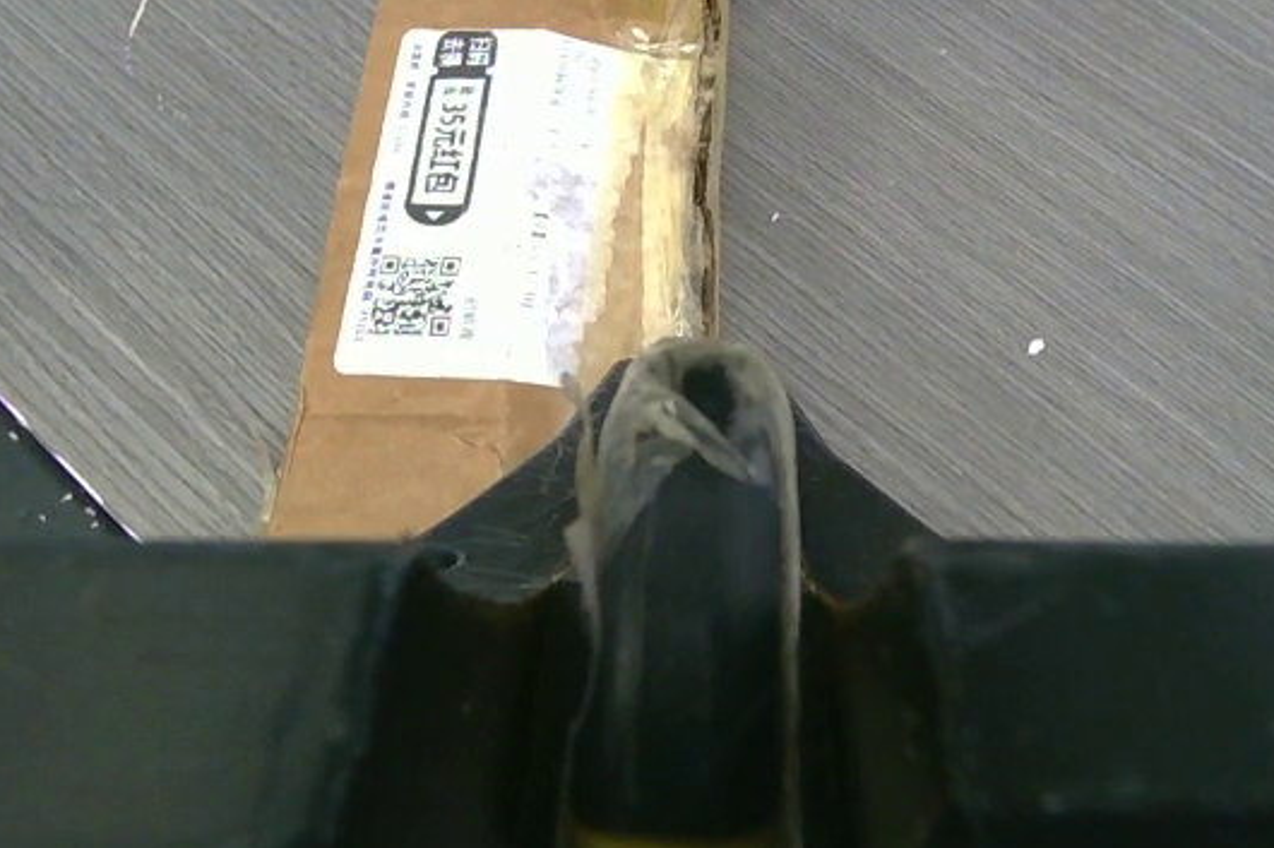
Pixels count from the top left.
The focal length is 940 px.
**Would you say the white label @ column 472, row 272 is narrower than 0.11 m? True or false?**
True.

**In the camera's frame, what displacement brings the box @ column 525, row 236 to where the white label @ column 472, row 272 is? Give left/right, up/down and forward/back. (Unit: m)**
0.010 to the left, 0.007 down, 0.002 back

